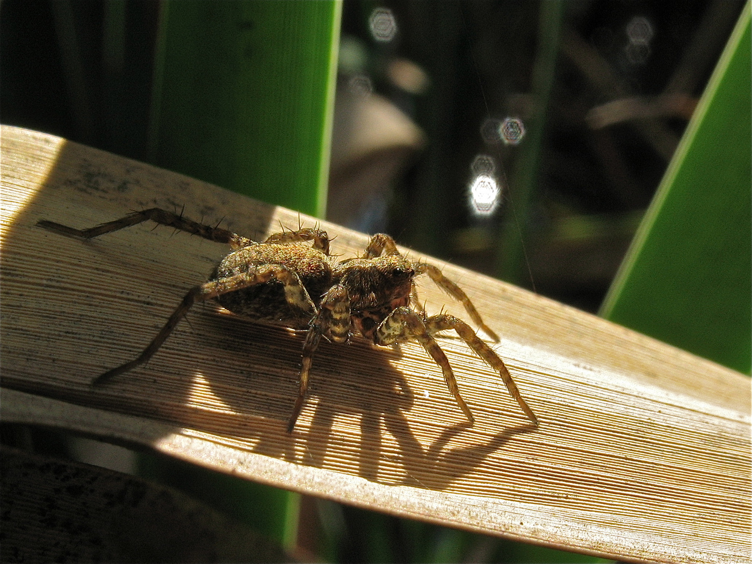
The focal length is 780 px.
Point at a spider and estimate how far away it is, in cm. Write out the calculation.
Location: (319, 294)
Endpoints: (40, 226), (495, 339)
Span in pixels = √((495 - 40)² + (339 - 226)²) = 469 px
Actual span ≈ 2.8 cm
Depth = focal length × actual span / span in pixels = 780 × 2.8 / 469 = 4.7 cm
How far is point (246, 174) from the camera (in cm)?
5.1
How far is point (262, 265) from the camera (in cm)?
4.5
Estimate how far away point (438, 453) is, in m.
0.042
